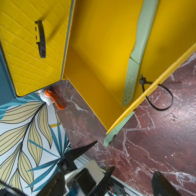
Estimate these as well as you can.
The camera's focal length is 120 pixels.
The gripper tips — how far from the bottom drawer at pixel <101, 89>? 16.9 centimetres
